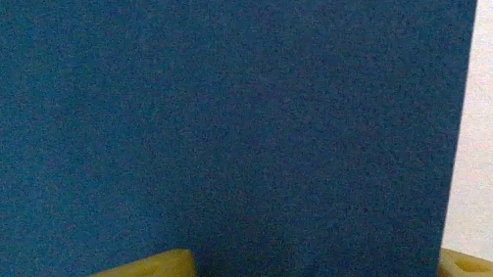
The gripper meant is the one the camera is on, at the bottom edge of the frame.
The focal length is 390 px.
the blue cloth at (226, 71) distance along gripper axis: 2.1 centimetres
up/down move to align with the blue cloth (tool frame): 4.3 centimetres up
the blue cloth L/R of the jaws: Left
